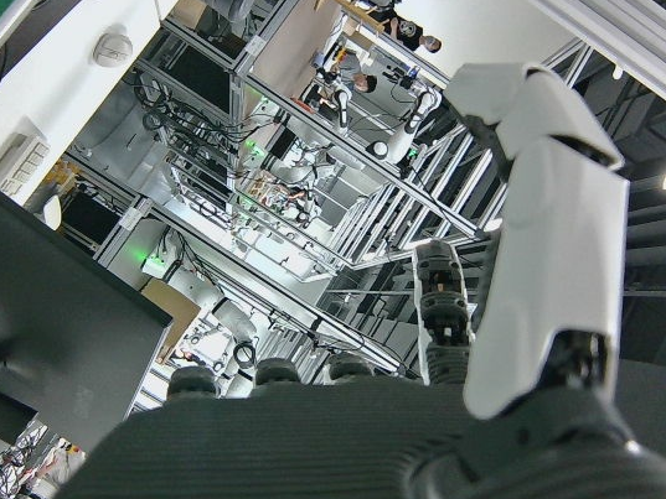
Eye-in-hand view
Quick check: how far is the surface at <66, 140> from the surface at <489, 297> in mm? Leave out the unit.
1185

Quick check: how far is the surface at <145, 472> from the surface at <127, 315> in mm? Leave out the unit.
420

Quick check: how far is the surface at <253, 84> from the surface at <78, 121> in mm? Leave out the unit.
1220

